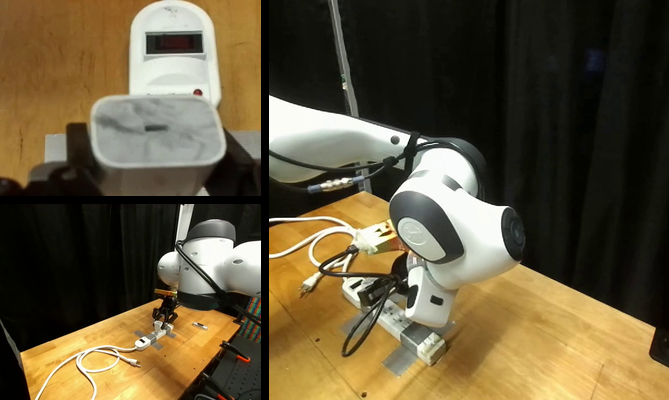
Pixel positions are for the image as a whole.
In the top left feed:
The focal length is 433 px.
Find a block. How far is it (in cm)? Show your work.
Location: (157, 134)
Edge pixels: (93, 156), (224, 156)
Apparent span = 224 - 93 = 131 px
True span ~ 4.2 cm
Distance = focal length * true span / apparent span = 433 * 4.2 / 131 = 13.9 cm
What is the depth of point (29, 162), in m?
0.26
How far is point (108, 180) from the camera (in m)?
0.14
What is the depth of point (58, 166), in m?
0.14
